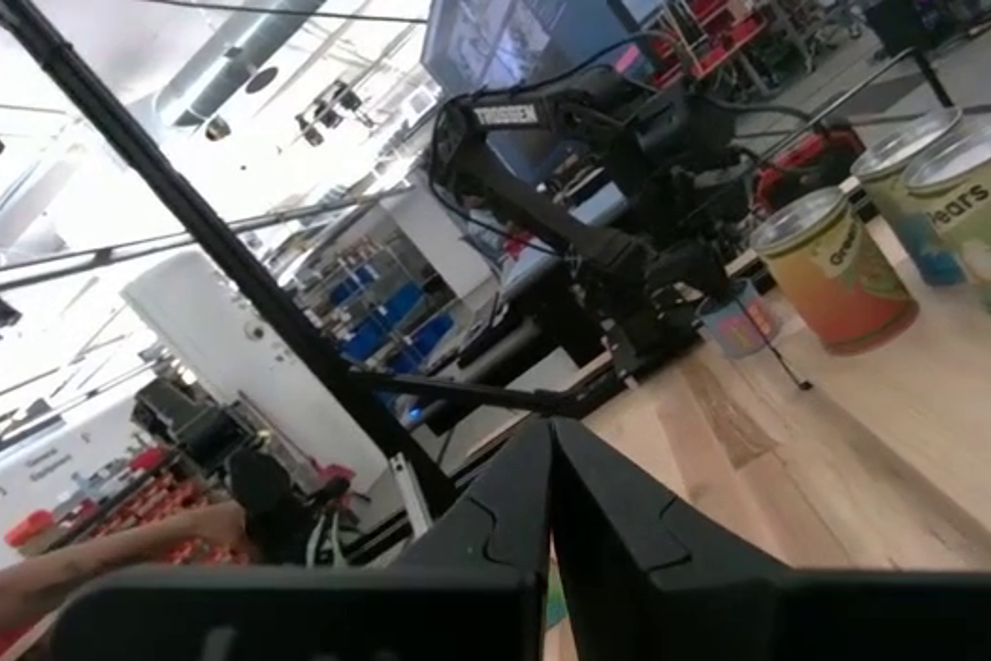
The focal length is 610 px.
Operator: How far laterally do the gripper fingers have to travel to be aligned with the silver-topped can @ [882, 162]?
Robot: right by 25.5 centimetres
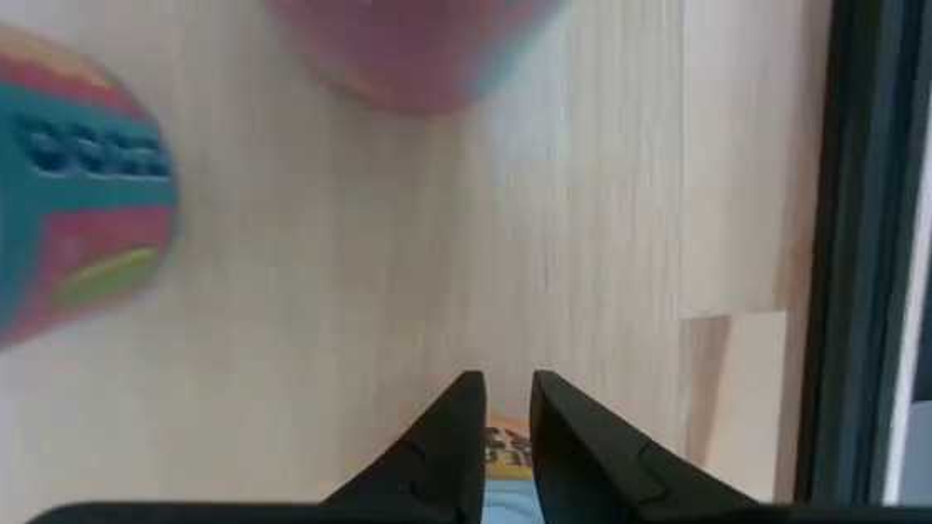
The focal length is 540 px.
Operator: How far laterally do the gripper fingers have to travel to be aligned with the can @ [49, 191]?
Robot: left by 7.6 centimetres
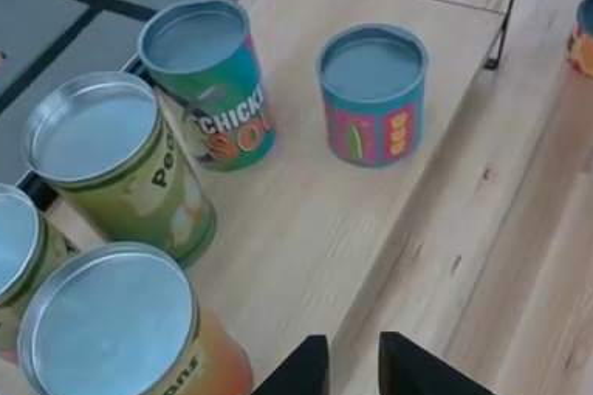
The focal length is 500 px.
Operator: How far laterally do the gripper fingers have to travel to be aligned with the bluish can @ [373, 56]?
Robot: right by 3.0 centimetres
